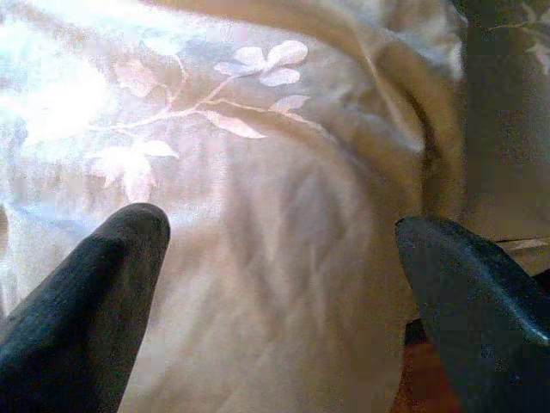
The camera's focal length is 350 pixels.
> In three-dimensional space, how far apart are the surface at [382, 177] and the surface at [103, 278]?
My estimate is 5.4 inches.
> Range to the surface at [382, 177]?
It's roughly 6.6 inches from the lens.
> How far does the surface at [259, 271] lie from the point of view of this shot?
Roughly 6.1 inches.
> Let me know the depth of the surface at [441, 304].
Looks like 3.2 inches.
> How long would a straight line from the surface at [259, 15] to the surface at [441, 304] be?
It comes to 7.0 inches.
